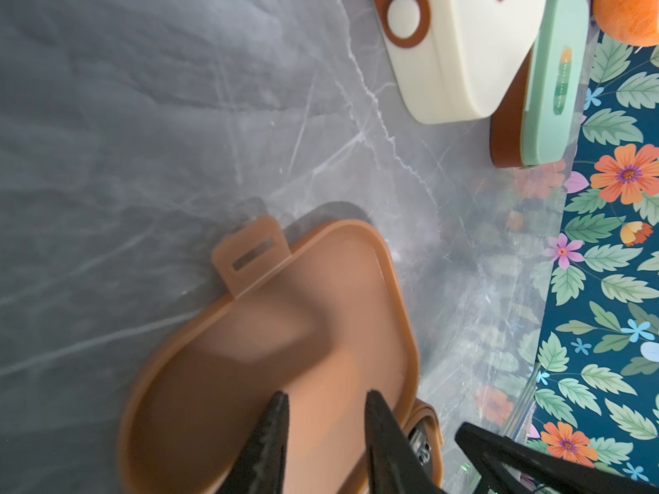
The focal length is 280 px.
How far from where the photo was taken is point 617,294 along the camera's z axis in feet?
1.54

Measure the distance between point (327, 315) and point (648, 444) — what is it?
0.72 meters

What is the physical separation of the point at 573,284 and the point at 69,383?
682mm

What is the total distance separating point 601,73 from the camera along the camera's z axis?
446 mm

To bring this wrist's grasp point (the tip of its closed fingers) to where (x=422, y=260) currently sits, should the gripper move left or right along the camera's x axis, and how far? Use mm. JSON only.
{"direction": "right", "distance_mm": 50}

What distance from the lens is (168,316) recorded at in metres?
0.07

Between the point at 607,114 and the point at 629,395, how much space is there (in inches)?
17.74

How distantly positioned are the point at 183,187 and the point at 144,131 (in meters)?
0.01

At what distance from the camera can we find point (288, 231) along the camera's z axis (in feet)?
0.29

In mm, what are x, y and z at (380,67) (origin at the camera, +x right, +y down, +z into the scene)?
(20, -64, 106)

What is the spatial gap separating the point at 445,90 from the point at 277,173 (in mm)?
75

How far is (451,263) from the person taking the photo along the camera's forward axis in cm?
17.8

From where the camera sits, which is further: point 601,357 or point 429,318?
point 601,357

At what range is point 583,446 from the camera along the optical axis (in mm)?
535

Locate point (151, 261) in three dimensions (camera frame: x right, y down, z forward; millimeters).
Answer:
(-42, 3, 66)

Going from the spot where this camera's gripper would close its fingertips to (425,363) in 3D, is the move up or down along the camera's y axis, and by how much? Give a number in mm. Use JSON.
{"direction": "down", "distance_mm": 19}

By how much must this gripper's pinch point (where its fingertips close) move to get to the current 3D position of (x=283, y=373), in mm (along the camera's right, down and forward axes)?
(-17, -9, 2)

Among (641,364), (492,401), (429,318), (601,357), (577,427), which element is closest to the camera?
(429,318)

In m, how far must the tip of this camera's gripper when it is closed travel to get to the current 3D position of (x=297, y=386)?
0.01

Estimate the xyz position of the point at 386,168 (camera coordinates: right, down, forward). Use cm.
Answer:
(2.4, -3.1, 11.8)

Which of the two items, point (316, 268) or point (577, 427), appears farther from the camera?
point (577, 427)

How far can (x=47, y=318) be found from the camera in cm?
5.5

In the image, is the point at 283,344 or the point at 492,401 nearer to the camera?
the point at 283,344

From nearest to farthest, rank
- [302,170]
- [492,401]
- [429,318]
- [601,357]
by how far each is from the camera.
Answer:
[302,170] < [429,318] < [492,401] < [601,357]

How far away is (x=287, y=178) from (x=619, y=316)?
656 mm

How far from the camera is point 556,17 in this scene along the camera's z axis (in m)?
0.16

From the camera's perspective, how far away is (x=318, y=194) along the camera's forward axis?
0.10 meters
